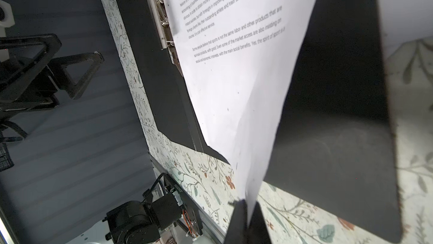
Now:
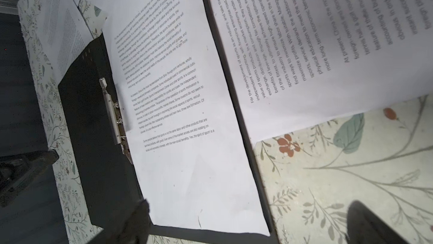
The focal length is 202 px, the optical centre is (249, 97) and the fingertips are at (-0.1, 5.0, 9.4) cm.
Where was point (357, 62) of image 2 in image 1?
out of view
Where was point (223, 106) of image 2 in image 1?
out of view
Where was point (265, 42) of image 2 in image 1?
out of view
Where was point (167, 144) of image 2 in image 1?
[220, 54]
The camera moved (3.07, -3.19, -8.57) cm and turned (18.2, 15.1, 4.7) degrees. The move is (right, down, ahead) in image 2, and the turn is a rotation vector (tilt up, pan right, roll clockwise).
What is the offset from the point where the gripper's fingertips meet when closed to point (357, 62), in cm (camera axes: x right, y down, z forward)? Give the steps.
Match in image 1: out of view, so can't triangulate
Estimated depth ≈ 13.6 cm
Right of the camera ≈ 7.3 cm
Down from the camera ≈ -2.2 cm
Offset = (right, down, depth) - fingertips = (7.3, -2.2, 13.6) - (-0.1, 5.0, 9.4) = (7.4, -7.2, 4.2) cm
Between the fingers? no
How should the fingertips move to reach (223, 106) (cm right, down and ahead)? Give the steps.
Match in image 1: out of view, so can't triangulate
Estimated depth ≈ 20.0 cm
Right of the camera = (x - centre x) × depth / focal length = (223 - 249) × 20.0 / 202 = -2.6 cm
Down from the camera = (y - centre y) × depth / focal length = (106 - 97) × 20.0 / 202 = 0.9 cm
Offset = (right, down, depth) - fingertips = (-2.6, 0.9, 20.0) - (-0.1, 5.0, 9.4) = (-2.5, -4.1, 10.6) cm
Between the fingers? no
